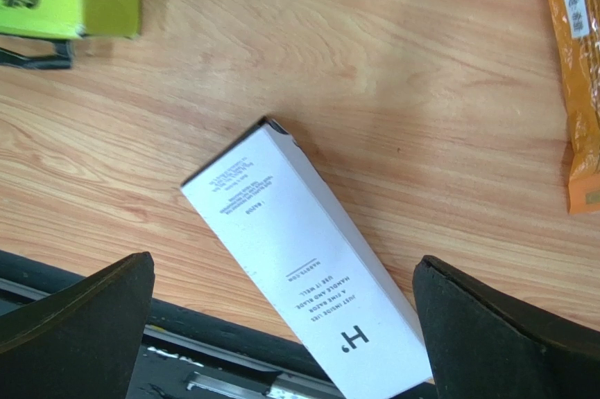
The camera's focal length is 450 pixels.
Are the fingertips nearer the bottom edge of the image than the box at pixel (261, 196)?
Yes.

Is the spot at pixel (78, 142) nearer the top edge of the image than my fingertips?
Yes.

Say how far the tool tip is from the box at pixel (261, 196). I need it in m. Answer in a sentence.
I estimate 0.082 m.

